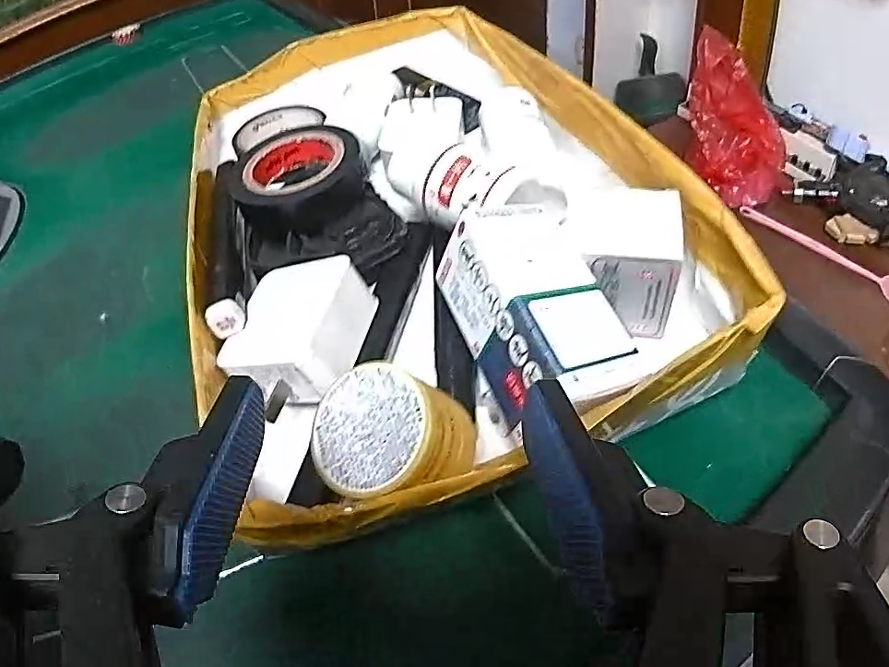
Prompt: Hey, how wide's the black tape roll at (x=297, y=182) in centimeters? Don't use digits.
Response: Six centimetres.

